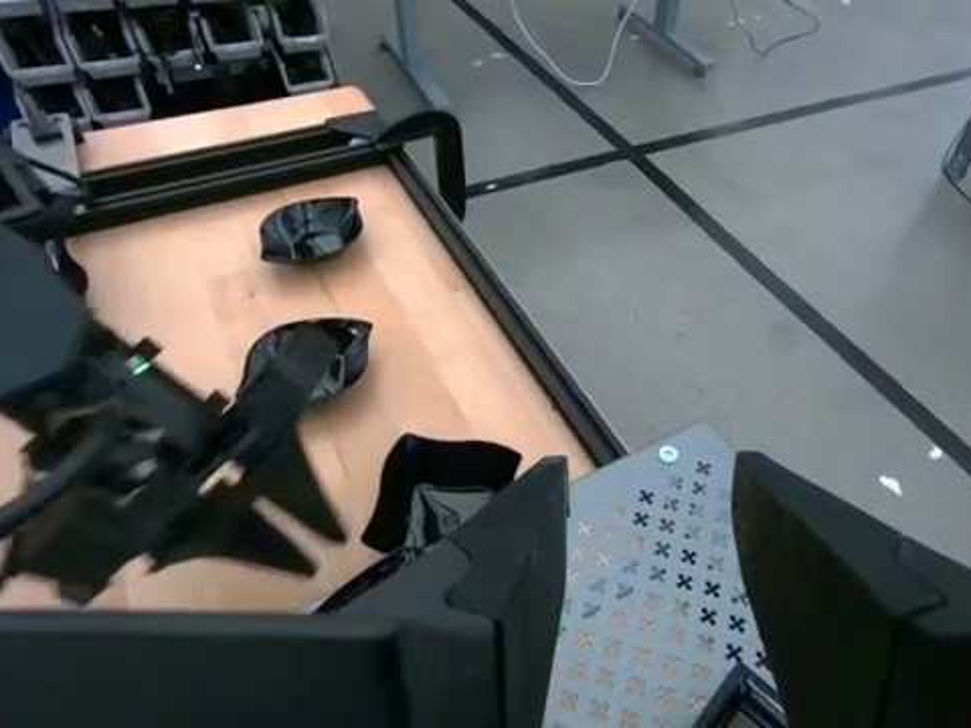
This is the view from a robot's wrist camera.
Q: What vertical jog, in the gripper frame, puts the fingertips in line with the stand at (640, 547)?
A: Shift 112 millimetres down.
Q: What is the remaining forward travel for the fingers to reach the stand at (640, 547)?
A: The stand at (640, 547): 135 millimetres.
